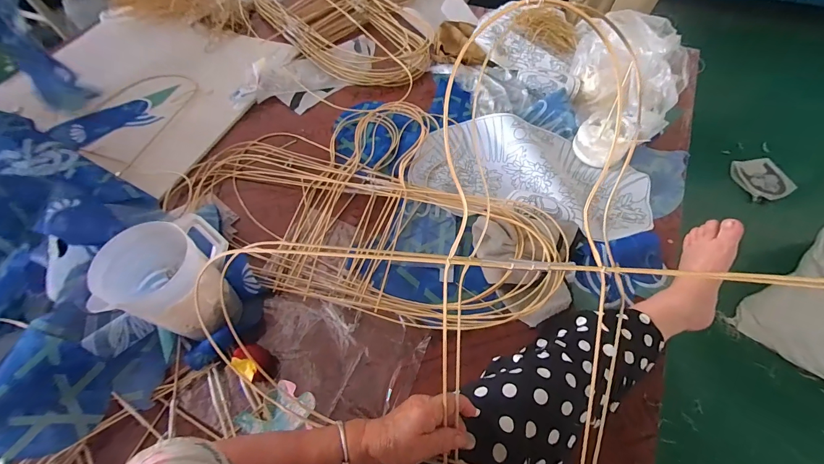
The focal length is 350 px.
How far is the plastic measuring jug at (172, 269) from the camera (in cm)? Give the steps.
Opposite edges: (86, 306), (241, 306)
Physical size ≈ 26.7 cm
Size in the image = 241 - 86 = 155 px
Distance from the camera = focal length * physical size / size in the image = 350 * 26.7 / 155 = 60.3 cm
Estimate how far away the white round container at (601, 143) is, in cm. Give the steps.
Opposite edges: (572, 140), (633, 140)
Physical size ≈ 14.1 cm
Size in the image = 633 - 572 = 61 px
Distance from the camera = focal length * physical size / size in the image = 350 * 14.1 / 61 = 80.9 cm
